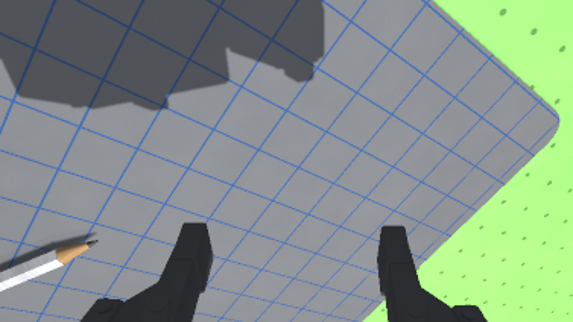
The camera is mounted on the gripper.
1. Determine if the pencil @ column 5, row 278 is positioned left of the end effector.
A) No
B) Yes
B)
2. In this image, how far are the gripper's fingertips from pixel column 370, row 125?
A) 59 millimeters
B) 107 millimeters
B)
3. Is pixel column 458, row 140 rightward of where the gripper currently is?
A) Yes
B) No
A)
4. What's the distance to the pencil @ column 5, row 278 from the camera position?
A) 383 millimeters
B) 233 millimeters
B)
